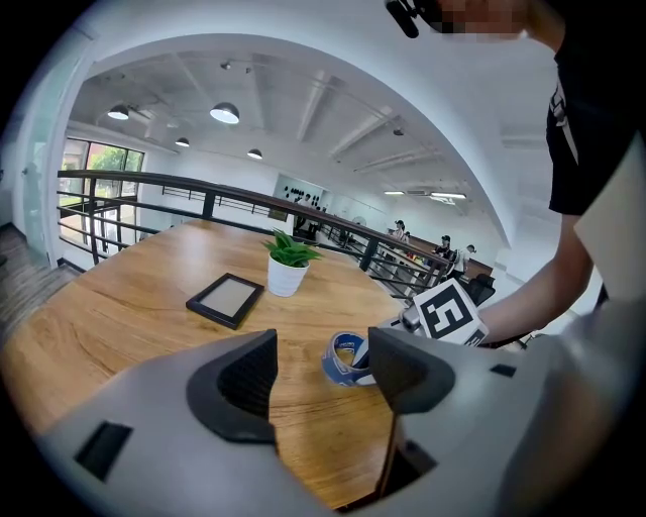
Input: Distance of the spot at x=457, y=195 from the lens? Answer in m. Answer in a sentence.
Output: The spot at x=457, y=195 appears at a camera distance of 3.35 metres.
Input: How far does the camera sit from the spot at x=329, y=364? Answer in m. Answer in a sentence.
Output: The spot at x=329, y=364 is at a depth of 0.22 metres.
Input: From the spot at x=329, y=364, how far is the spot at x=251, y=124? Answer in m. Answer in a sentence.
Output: The spot at x=329, y=364 and the spot at x=251, y=124 sit about 6.31 metres from each other.
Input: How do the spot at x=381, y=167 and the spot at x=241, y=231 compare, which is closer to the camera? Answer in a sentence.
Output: When the spot at x=381, y=167 and the spot at x=241, y=231 are compared by distance to the camera, the closer is the spot at x=241, y=231.
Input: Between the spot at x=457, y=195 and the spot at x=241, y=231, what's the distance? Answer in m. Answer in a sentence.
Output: In the real scene, the spot at x=457, y=195 and the spot at x=241, y=231 are separated by 5.25 metres, point to point.
